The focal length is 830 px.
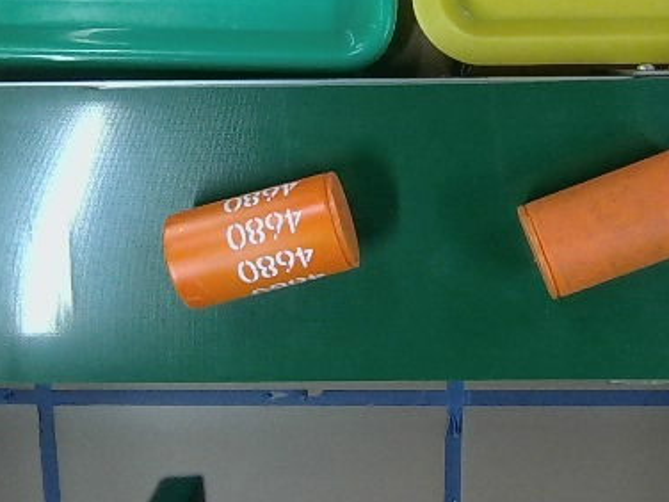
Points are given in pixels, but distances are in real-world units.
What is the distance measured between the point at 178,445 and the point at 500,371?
211 mm

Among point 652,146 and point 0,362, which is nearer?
point 652,146

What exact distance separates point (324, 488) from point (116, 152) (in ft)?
0.795

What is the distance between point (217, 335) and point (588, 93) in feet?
0.709

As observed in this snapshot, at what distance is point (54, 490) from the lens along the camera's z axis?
1.739ft

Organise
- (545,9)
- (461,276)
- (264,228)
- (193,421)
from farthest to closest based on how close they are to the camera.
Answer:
(193,421) → (545,9) → (461,276) → (264,228)

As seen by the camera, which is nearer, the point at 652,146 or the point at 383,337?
the point at 652,146

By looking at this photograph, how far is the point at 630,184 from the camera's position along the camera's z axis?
14.48 inches

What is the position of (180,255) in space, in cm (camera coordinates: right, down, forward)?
(-6.9, 0.2, 38.1)

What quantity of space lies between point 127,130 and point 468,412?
253 mm

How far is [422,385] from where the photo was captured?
0.493m

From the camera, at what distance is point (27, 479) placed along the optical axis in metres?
0.530

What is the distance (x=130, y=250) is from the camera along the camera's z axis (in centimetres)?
41.6

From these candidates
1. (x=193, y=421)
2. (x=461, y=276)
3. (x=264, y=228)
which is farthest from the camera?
(x=193, y=421)

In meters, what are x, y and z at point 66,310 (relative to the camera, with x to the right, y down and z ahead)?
(-0.133, 0.029, 0.427)

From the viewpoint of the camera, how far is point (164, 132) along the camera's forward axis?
399mm

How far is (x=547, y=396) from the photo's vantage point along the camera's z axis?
489 millimetres

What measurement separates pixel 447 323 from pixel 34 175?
0.701ft

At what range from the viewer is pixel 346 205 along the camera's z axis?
0.380 m

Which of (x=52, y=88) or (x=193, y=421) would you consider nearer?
(x=52, y=88)

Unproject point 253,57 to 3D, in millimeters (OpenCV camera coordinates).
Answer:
(-42, -101, 431)

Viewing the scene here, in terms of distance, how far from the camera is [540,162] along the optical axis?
38.9 cm

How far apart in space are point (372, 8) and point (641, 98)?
0.144 m
